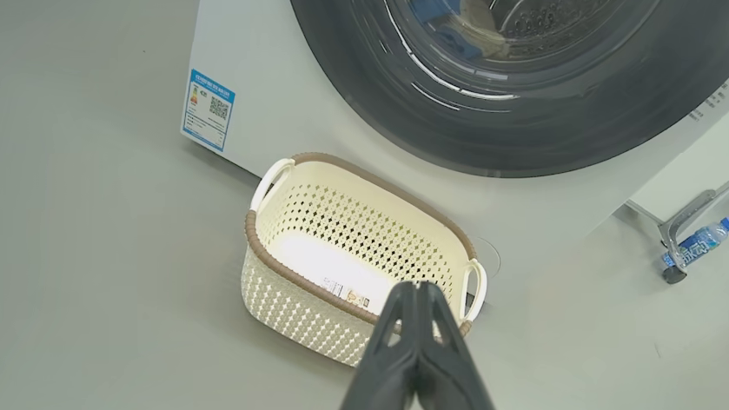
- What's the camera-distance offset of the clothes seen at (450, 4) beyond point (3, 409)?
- It's 0.180 meters deeper.
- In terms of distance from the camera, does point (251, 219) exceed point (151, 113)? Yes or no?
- no
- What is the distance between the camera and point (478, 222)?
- Depth: 0.633 meters.
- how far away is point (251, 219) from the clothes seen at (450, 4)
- That's roughly 0.378 meters.
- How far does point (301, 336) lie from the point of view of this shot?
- Close to 0.527 meters.
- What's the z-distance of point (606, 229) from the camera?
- It's about 1.235 meters away.
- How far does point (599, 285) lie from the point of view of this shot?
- 0.993 meters, roughly.
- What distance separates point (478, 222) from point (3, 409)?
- About 0.587 meters, straight-line.
